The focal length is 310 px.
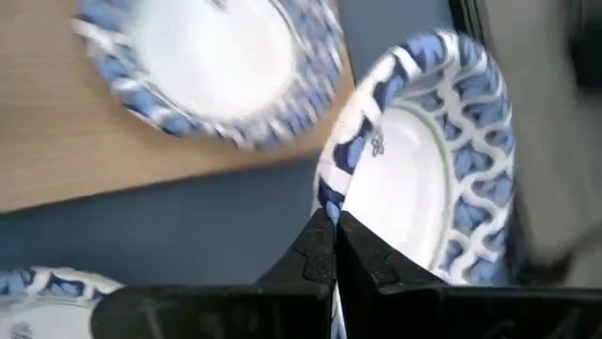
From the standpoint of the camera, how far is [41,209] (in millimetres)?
219

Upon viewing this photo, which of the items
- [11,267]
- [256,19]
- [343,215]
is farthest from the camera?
[256,19]

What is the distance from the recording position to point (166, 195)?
255 millimetres

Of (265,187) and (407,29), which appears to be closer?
(265,187)

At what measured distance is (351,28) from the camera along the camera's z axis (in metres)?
0.368

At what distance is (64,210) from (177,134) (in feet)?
0.358

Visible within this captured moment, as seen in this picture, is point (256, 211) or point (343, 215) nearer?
point (343, 215)

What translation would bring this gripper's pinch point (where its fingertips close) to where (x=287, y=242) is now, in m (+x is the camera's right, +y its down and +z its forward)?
(-0.027, 0.052, 0.189)

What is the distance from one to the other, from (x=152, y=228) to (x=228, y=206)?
0.065 meters

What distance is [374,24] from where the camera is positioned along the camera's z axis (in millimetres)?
384

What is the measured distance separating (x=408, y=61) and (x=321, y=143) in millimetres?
173

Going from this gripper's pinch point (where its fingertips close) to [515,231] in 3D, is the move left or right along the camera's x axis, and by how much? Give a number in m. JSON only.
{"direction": "right", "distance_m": 0.310}

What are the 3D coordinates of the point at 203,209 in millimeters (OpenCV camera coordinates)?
(-90, 34, 272)

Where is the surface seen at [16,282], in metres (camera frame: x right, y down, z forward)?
(-0.180, 0.070, 0.189)

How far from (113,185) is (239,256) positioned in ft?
0.400

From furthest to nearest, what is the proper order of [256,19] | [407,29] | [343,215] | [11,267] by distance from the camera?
[407,29] → [256,19] → [11,267] → [343,215]

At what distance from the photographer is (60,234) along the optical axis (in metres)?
0.225

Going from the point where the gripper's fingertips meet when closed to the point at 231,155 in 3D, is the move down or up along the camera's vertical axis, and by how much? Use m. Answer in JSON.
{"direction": "up", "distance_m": 0.031}

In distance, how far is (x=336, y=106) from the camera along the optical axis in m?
0.304

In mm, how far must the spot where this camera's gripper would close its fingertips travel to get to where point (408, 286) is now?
53

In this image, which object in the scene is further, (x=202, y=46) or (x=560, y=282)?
(x=560, y=282)

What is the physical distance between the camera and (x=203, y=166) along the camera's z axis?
0.247 m

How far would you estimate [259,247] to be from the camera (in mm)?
289

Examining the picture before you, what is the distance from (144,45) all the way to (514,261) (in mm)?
549

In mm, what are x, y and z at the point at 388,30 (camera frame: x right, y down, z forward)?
(111, -183, 394)

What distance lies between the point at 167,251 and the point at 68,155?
0.105m

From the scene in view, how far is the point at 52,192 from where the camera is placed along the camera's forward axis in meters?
0.204
